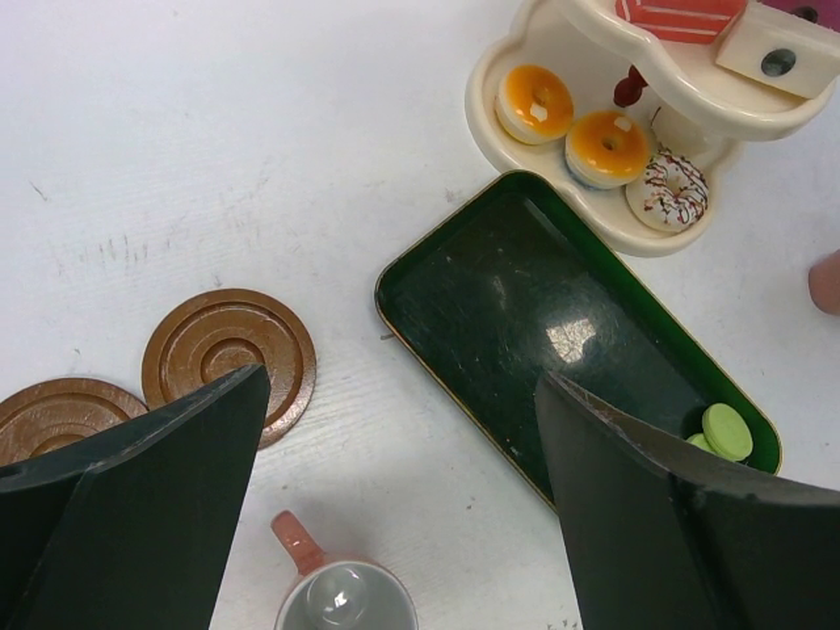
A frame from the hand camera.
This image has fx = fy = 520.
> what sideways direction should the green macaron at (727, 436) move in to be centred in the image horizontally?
Left
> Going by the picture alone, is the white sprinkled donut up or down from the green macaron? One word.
Up
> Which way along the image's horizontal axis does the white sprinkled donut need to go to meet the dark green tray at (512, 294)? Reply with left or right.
Left
